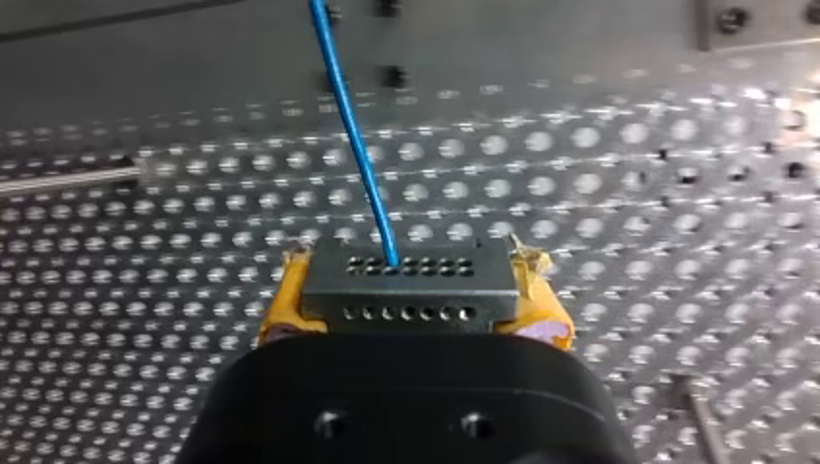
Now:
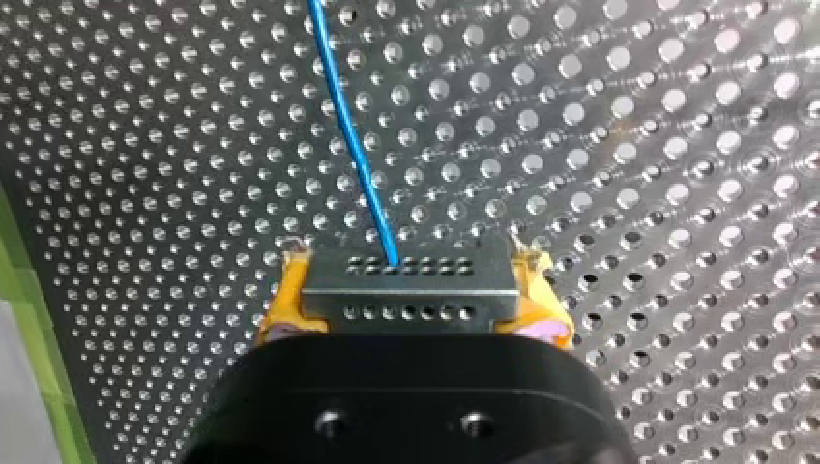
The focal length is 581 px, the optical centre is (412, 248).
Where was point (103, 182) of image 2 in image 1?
out of view
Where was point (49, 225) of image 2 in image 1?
out of view
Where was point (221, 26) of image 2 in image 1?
out of view
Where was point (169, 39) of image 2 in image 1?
out of view
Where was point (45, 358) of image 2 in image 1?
out of view
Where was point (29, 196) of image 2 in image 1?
out of view
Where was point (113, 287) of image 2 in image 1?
out of view
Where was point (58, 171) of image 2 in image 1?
out of view
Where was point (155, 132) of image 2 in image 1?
out of view
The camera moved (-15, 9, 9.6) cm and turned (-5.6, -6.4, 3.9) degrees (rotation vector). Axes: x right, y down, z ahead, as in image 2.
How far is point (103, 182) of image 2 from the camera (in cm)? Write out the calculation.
Same point in image 1: out of view, so can't triangulate
Depth by eye ~ 38.1 cm
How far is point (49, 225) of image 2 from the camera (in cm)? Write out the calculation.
Same point in image 1: out of view, so can't triangulate
Depth by eye ~ 41.3 cm
